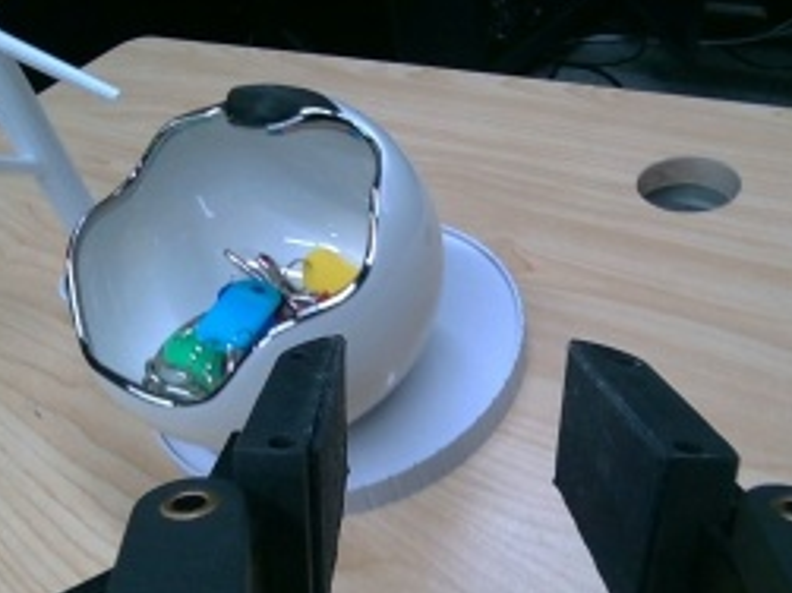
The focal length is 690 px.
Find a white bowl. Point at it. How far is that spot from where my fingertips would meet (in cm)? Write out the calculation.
Where the fingertips would meet: pixel (453, 411), depth ≈ 11.2 cm
White bowl: pixel (272, 175), depth ≈ 28.6 cm
Forward = object depth - fingertip depth = 28.6 - 11.2 = 17.4 cm
Right of the fingertips ≈ -6.2 cm
Down from the fingertips ≈ -8.9 cm
Distance = √(forward² + right² + down²) = √(17.4² + (-6.2)² + (-8.9)²) = 20.5 cm
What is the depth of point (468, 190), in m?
0.381
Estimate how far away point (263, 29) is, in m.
1.481
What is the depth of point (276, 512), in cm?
7.6
